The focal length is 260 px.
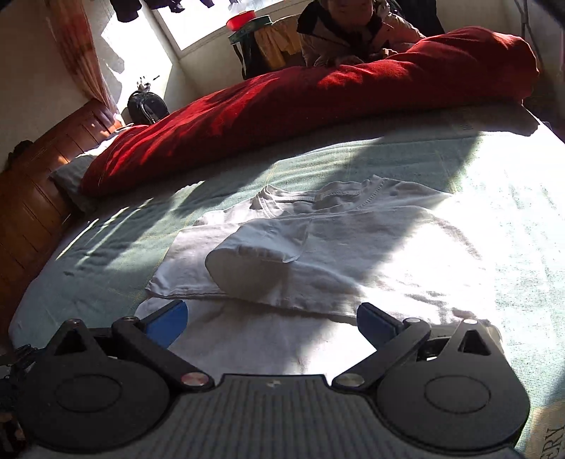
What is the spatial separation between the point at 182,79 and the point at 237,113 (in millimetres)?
2152

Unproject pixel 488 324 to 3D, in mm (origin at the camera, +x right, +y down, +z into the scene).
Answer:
(176, 66, 155)

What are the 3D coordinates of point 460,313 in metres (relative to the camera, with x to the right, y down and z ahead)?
(0.156, 0.058, 0.175)

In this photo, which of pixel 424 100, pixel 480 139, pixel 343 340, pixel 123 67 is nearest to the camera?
pixel 343 340

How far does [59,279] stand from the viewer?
634 mm

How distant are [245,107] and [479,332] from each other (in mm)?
665

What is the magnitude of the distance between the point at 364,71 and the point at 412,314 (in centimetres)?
50.9

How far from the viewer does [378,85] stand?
439 mm

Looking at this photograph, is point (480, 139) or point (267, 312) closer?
point (267, 312)

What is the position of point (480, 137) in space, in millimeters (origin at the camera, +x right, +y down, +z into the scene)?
(361, -185, 327)

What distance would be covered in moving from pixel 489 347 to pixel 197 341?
0.27 metres

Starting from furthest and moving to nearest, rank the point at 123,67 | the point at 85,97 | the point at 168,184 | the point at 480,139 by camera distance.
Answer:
1. the point at 123,67
2. the point at 85,97
3. the point at 168,184
4. the point at 480,139

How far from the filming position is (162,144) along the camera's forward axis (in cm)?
74.8

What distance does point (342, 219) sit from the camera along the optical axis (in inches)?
12.12

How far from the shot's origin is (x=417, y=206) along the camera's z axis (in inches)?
10.80

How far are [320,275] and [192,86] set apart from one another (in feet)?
8.84

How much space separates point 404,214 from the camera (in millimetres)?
277

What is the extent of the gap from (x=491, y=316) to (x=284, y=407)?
216mm

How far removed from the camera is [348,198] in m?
0.34

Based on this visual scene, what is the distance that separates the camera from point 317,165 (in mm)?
441

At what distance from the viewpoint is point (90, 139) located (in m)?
1.25

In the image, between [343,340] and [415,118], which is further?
[415,118]
